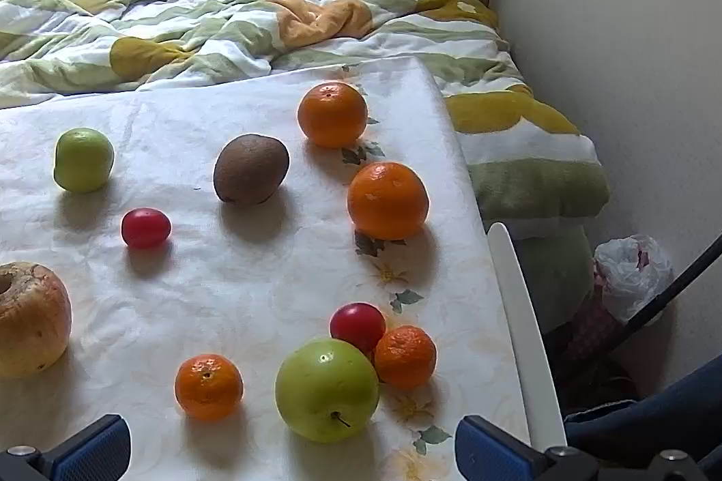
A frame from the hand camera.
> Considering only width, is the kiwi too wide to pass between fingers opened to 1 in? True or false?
True.
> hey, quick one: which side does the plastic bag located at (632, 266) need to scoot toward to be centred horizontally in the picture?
Left.
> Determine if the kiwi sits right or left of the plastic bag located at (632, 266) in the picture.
Left.
